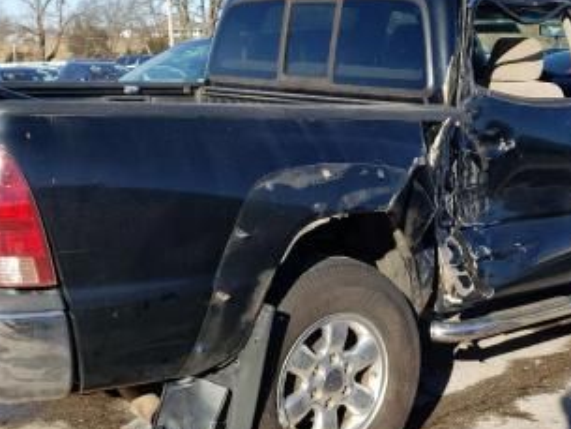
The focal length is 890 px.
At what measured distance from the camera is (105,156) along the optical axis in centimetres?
272

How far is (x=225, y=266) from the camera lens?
299 centimetres

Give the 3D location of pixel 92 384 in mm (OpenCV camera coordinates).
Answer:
(-602, 534, 2869)

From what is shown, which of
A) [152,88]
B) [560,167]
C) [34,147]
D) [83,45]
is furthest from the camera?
[83,45]

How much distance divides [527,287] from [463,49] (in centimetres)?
114

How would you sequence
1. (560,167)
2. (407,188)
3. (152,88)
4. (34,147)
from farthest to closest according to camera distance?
1. (152,88)
2. (560,167)
3. (407,188)
4. (34,147)

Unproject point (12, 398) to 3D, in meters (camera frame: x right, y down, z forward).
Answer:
(-0.83, 0.56, 2.81)

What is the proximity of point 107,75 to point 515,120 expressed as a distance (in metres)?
14.7

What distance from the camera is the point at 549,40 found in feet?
14.4

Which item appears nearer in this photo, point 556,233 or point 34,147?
point 34,147

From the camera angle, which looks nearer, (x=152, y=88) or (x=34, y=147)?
(x=34, y=147)

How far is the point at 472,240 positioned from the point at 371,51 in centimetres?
104

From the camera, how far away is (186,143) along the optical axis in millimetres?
2871

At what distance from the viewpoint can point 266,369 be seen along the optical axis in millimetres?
3144

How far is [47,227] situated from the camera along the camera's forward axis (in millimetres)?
2665

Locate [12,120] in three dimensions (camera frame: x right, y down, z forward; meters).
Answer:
(-0.78, -0.27, 2.63)

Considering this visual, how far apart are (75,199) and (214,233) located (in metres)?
0.47

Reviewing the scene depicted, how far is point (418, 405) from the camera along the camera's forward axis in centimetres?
428

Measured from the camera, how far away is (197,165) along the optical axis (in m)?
2.88

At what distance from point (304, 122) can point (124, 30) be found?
64.6m

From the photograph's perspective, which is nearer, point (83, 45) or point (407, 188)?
point (407, 188)

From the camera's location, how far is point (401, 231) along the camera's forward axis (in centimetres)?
350

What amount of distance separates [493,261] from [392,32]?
1.14 m
